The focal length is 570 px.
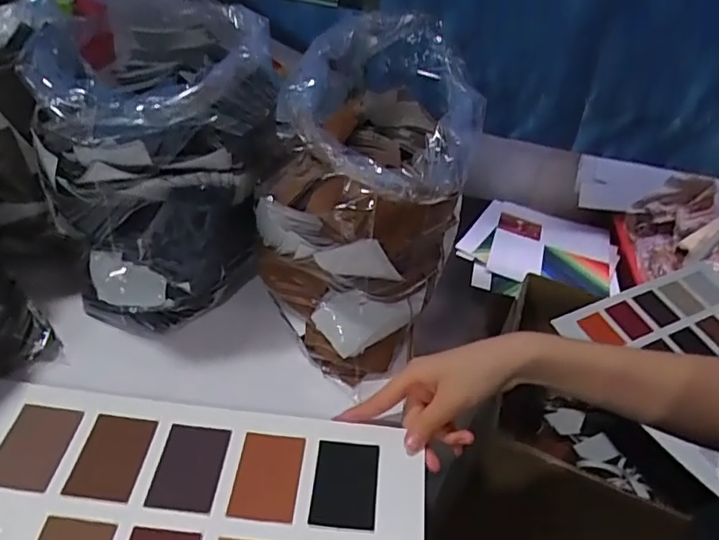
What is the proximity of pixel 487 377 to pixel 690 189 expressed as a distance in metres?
1.582

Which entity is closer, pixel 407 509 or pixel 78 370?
pixel 407 509

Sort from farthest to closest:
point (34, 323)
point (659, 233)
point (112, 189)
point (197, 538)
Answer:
point (659, 233) → point (34, 323) → point (112, 189) → point (197, 538)

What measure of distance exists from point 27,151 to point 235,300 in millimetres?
226

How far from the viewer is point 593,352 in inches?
17.10

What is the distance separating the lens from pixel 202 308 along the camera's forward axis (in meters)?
0.561

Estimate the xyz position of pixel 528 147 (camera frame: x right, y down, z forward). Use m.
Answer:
(0.501, -0.362, 1.697)

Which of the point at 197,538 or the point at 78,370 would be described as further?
the point at 78,370

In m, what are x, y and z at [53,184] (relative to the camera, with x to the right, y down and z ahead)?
(-0.239, -0.067, 0.451)

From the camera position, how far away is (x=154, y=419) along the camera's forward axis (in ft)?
1.521

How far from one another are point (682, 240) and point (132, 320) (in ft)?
5.104

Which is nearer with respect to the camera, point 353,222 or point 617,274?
point 353,222

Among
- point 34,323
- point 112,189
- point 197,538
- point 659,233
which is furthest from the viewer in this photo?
point 659,233

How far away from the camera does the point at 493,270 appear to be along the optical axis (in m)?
1.553

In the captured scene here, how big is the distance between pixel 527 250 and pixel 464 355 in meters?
1.284

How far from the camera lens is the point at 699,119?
1415 millimetres

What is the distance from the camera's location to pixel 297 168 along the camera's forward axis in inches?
17.99

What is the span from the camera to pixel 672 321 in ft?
3.111

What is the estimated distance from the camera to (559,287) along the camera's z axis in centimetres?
98.2

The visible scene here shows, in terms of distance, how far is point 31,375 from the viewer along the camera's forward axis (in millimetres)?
496

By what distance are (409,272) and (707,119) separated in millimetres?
1282

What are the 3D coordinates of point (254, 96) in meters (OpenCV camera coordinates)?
(-0.088, -0.144, 0.478)

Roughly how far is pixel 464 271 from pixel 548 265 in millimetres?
298
